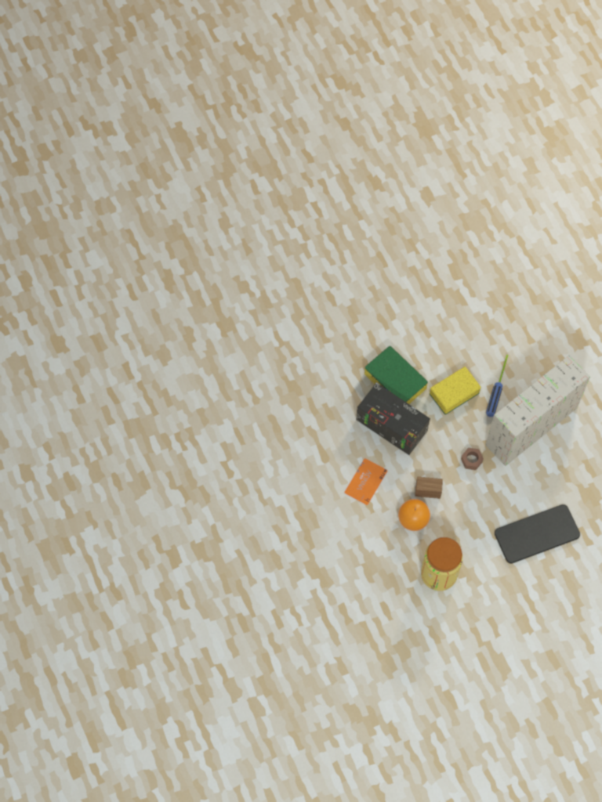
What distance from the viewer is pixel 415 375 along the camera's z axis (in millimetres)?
3334

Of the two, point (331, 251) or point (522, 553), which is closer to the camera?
point (522, 553)

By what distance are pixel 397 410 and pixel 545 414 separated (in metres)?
0.292

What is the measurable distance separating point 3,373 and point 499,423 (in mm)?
1013

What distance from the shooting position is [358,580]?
10.497 ft

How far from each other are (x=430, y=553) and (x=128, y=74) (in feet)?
4.318

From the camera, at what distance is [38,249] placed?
3481 millimetres

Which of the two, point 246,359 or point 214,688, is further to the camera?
point 246,359

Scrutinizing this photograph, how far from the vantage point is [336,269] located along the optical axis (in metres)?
3.467

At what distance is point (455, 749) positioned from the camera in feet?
10.080

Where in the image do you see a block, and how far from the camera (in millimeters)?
[429,487], 3233 millimeters

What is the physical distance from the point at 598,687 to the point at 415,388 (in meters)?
0.687

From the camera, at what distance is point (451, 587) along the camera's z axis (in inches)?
125.47

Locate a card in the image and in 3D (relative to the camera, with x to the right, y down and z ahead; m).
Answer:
[365,482], at (0.129, 0.161, 3.279)

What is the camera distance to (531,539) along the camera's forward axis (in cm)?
322.7

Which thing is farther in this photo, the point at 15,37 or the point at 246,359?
the point at 15,37

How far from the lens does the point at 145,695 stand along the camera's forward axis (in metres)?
3.108

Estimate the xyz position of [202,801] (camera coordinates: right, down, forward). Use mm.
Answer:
(-181, 737, 3031)

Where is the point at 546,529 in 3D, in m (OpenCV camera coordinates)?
(0.482, 0.253, 3.235)
